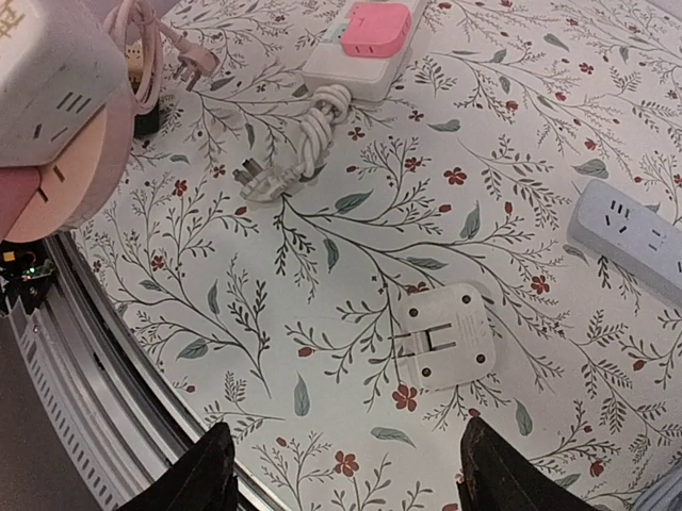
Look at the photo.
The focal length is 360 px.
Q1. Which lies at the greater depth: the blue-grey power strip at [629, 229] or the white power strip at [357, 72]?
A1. the white power strip

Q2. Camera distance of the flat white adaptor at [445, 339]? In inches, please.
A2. around 8.7 inches

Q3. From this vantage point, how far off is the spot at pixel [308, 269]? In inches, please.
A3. around 10.8 inches

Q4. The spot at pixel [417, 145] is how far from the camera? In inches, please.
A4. around 11.3 inches

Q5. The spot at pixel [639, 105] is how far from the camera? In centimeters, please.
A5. around 25.1 centimeters

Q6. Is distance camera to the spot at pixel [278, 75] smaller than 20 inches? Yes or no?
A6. yes

